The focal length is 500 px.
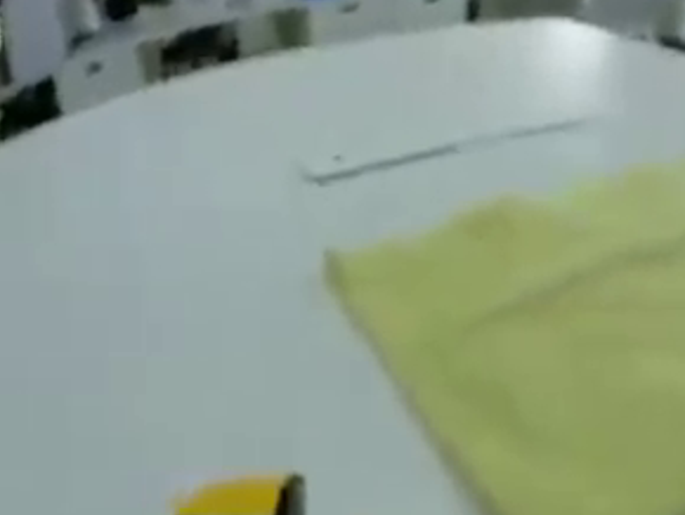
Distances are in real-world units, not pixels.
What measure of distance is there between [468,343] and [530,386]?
3.7 centimetres

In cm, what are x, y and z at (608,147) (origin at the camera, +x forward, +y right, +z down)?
(38.0, 22.3, -9.8)

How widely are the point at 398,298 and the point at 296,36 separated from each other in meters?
2.384

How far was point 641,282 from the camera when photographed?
8.83 inches

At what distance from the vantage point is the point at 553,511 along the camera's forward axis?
0.143 meters

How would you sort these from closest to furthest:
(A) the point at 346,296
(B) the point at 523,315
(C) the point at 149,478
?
1. (C) the point at 149,478
2. (B) the point at 523,315
3. (A) the point at 346,296

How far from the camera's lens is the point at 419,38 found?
2.863 ft

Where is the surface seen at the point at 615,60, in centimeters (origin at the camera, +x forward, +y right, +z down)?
(65.9, 40.6, -31.9)

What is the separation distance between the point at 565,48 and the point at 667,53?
0.206 m

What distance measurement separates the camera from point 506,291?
239 mm

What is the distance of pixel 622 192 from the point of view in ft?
1.000

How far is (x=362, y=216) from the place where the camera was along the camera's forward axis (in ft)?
1.095

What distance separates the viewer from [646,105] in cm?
47.0

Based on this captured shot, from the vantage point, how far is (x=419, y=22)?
2.242 m

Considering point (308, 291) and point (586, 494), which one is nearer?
point (586, 494)

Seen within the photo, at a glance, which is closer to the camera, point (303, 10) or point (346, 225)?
point (346, 225)

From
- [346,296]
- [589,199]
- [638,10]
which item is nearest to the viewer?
[346,296]

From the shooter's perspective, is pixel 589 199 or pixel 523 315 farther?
pixel 589 199

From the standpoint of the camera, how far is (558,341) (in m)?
0.205

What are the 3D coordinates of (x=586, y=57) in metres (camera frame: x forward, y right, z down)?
(0.679, 0.365, -0.323)

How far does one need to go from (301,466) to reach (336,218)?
7.32 inches

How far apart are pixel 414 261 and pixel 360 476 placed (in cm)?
13.3

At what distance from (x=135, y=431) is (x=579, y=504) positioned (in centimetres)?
19.0
